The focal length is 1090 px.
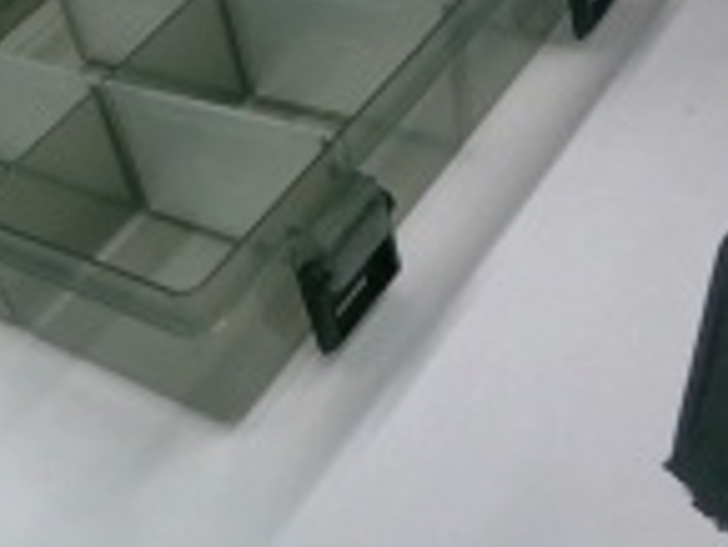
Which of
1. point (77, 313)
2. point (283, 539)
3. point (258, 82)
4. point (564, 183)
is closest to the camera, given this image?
point (283, 539)

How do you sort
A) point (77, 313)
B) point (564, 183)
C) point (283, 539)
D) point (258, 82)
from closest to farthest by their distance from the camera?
point (283, 539) < point (77, 313) < point (564, 183) < point (258, 82)

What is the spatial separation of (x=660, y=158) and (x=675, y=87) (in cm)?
2.6

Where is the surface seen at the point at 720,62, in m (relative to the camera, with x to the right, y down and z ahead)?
(0.083, -0.051, 0.290)

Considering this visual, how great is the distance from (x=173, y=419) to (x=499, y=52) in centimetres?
12.0

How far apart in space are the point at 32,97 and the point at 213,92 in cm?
4.8

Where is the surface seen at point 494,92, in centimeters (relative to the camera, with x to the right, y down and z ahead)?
(3.0, -4.4, 28.4)

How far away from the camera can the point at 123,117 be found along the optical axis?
0.25 meters

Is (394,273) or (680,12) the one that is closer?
(394,273)

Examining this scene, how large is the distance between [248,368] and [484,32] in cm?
9.8

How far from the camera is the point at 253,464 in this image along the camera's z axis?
22.0 centimetres

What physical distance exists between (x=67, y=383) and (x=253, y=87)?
0.10m

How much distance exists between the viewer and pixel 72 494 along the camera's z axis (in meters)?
0.22

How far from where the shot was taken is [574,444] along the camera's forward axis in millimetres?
216

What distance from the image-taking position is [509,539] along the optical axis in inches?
7.99

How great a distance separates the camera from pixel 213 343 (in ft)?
0.69

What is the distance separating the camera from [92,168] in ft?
0.83

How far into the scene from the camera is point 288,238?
0.21 meters

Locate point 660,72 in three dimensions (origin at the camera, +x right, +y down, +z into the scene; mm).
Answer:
(70, -49, 290)

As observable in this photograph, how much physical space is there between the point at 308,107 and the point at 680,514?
0.14m

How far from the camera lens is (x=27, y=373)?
244 mm

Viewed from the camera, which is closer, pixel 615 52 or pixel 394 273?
pixel 394 273

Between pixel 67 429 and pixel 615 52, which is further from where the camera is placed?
pixel 615 52
